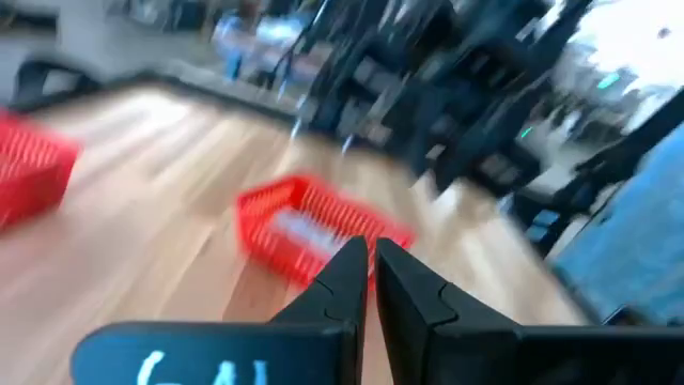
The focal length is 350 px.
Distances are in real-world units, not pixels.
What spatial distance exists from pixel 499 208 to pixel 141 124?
64.3cm

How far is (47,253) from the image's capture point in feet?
0.88

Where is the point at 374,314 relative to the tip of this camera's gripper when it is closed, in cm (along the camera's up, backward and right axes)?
(-8.9, -20.4, 1.7)

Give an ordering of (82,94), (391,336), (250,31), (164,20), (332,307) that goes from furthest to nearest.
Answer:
1. (164,20)
2. (250,31)
3. (82,94)
4. (391,336)
5. (332,307)

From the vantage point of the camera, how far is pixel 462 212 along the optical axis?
609mm

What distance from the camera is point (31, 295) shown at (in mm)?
234

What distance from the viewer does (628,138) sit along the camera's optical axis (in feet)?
2.87

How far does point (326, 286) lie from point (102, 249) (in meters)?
0.29

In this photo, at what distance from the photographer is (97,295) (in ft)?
0.81

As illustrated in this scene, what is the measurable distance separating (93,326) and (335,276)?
0.24 meters

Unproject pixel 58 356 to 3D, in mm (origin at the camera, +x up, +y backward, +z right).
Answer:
(-97, -205, -172)

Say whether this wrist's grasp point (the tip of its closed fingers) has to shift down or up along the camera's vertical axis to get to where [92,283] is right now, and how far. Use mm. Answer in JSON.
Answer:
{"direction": "down", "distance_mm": 47}

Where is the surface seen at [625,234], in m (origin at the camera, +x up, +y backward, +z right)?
(-0.242, -2.118, 1.739)

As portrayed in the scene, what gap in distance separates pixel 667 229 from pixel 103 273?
102.35 inches

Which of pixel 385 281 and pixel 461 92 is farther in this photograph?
pixel 461 92

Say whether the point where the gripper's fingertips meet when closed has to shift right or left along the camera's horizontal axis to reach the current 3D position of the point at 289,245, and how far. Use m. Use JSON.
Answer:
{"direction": "left", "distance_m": 0.057}

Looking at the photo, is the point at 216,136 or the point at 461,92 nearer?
the point at 461,92

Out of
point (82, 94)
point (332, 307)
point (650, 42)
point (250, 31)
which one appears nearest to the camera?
point (332, 307)

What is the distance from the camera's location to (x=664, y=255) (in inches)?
75.51

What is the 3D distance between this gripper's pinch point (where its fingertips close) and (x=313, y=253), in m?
0.18

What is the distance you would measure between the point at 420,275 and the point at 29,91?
619mm

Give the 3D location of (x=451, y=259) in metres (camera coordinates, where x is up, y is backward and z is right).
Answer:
(-0.084, -0.455, 0.140)

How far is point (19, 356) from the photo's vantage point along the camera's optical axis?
0.657ft

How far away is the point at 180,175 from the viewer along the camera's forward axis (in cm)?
42.5

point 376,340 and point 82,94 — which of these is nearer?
point 376,340

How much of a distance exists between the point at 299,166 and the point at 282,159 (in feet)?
0.10

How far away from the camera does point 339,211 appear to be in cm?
38.5
